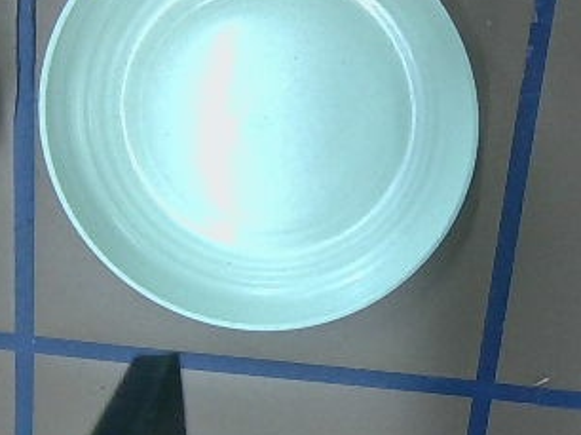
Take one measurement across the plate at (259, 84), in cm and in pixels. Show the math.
Physical span ≈ 19.7 cm
Edge pixels: (40, 115), (477, 115)
Span in pixels = 477 - 40 = 437 px
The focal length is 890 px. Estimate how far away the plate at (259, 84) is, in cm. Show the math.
Distance from the camera = focal length × physical span / span in pixels = 890 × 19.7 / 437 = 40.1 cm
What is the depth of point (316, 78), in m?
0.41
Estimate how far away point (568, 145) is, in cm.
42.6
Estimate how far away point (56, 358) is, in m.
0.46
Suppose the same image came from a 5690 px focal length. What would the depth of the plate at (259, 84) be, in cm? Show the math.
Distance from the camera = focal length × physical span / span in pixels = 5690 × 19.7 / 437 = 256.5 cm
